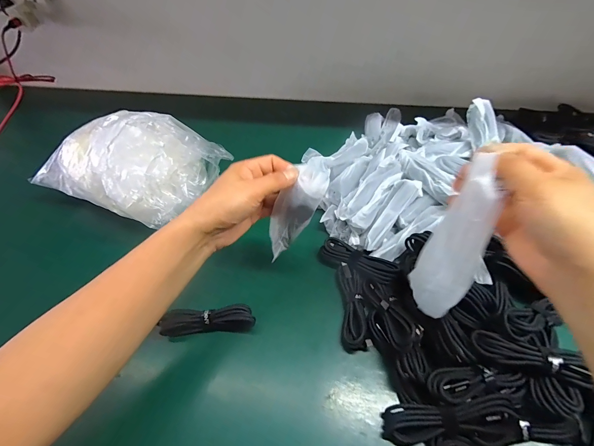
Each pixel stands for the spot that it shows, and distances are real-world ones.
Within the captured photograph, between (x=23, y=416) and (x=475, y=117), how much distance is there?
61.3 cm

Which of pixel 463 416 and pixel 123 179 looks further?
pixel 123 179

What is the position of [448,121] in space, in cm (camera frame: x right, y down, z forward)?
(32.0, -21.5, 60.0)

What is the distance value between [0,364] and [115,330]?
7.1 cm

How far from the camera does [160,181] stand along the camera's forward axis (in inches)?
16.21

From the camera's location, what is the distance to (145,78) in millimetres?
972

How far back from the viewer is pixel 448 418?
0.850ft

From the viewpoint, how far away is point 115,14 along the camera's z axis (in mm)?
791

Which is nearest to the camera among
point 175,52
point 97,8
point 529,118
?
point 529,118

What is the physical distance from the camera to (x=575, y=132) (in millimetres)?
559

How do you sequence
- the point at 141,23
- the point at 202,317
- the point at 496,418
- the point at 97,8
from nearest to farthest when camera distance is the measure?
1. the point at 496,418
2. the point at 202,317
3. the point at 97,8
4. the point at 141,23

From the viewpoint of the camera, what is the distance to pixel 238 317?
33.6 centimetres

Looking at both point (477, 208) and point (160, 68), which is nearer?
point (477, 208)

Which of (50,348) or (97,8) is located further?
(97,8)

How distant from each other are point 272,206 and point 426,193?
8.97 inches

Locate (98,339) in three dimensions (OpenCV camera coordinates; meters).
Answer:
(-0.157, 0.092, 0.225)

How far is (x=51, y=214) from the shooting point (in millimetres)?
832

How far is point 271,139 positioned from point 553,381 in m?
0.798

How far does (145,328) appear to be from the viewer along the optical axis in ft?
0.828

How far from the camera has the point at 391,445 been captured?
0.279 m

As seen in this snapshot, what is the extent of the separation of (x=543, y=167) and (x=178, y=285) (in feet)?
1.047

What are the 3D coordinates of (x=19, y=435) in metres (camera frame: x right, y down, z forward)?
(-0.184, 0.140, 0.188)

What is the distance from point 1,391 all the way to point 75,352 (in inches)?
1.69
